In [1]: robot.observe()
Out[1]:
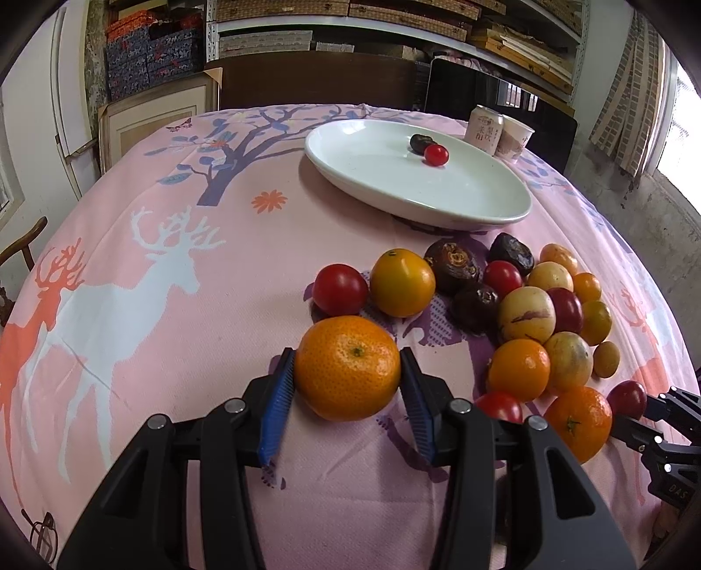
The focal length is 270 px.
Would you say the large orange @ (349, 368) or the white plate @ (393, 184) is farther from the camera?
the white plate
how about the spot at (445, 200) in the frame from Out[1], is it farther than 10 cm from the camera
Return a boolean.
true
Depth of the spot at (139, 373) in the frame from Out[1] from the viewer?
approx. 10.9 cm
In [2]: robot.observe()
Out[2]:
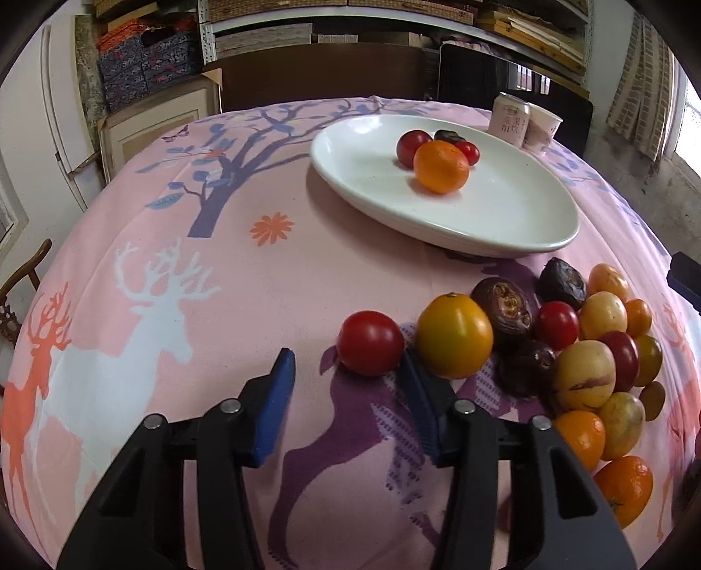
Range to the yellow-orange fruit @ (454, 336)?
approx. 9.8 cm
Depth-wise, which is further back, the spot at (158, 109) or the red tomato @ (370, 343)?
the spot at (158, 109)
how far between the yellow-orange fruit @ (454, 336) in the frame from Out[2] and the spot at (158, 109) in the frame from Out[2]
approx. 125.1 cm
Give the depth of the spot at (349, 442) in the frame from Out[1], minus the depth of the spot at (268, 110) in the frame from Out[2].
-28.1 cm
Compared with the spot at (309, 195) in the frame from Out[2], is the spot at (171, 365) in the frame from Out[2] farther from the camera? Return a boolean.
false
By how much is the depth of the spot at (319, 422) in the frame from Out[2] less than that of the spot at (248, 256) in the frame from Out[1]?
7.0 cm
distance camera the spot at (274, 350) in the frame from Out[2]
approx. 12.9 cm
